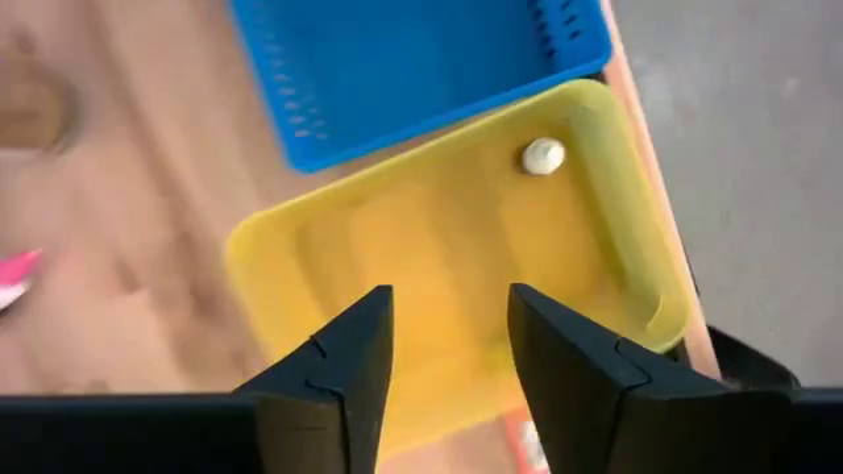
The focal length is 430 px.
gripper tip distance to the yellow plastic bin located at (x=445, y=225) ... 0.144 m.
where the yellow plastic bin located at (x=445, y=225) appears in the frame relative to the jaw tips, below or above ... Above.
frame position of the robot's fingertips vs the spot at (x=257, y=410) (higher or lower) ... Higher.
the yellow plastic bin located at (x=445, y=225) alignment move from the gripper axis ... 0.005 m to the right; 0.027 m down.
